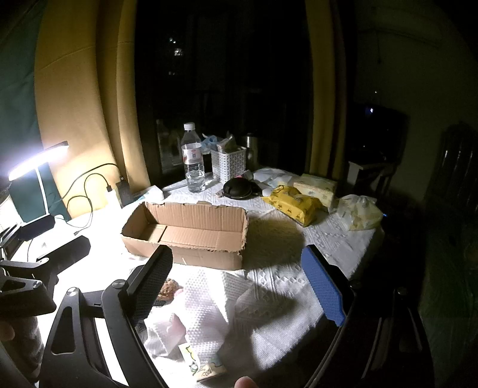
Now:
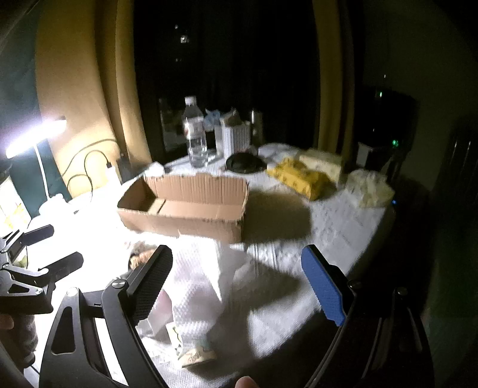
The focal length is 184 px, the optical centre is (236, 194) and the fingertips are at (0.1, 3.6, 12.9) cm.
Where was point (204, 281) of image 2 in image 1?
[212, 306]
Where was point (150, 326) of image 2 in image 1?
[164, 347]
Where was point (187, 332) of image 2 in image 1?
[202, 351]
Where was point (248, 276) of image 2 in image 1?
[249, 299]
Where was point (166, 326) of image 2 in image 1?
[179, 346]
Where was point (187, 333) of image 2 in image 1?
[201, 352]
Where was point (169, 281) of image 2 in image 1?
[180, 306]
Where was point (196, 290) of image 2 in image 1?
[205, 315]
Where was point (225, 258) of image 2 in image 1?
[231, 286]
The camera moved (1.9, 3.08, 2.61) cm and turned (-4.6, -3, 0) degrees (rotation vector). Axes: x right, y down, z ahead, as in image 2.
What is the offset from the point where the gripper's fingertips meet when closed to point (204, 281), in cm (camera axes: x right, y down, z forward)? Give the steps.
Match in image 1: (212, 306)
Lens distortion: too large to triangulate
Estimated depth ≈ 22.3 cm
Right of the camera ≈ -4.3 cm
Down from the camera ≈ 11.6 cm
Offset = (right, down, depth) − fingertips = (-4.3, 11.6, 22.3) − (0.1, 3.6, 12.9) = (-4.4, 8.0, 9.4) cm
If I closed now, would that point be between the fingertips? no
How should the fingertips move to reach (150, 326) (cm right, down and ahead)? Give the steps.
Match in image 1: (164, 347)
Lens distortion: noticeable, but triangulation still works here
Without the rotation = (164, 347) rotated by (4.6, 3, 0) degrees = (179, 321)
Disparity in x = 179 − 150 = 29 px
Pixels from centre = 179 − 236 = -57 px
Depth = (focal length × move right − pixels from centre × move ahead) ÷ disparity = (184 × 1.9 − (-57) × 2.61) ÷ 29 = (349.6 − (-148.77)) ÷ 29 = 498.37 ÷ 29 = 17.2 cm
Right of the camera ≈ -11.1 cm
Down from the camera ≈ 17.0 cm
Offset = (right, down, depth) − fingertips = (-11.1, 17.0, 17.2) − (0.1, 3.6, 12.9) = (-11.2, 13.4, 4.3) cm
If I closed now, would that point be between the fingertips? no
